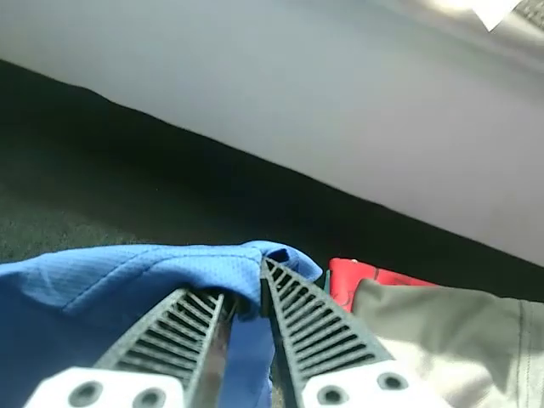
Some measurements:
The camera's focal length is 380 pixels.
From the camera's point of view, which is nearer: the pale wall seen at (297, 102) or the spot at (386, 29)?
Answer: the spot at (386, 29)
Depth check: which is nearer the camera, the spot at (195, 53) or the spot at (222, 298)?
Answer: the spot at (222, 298)
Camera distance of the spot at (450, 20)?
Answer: 31.2 centimetres
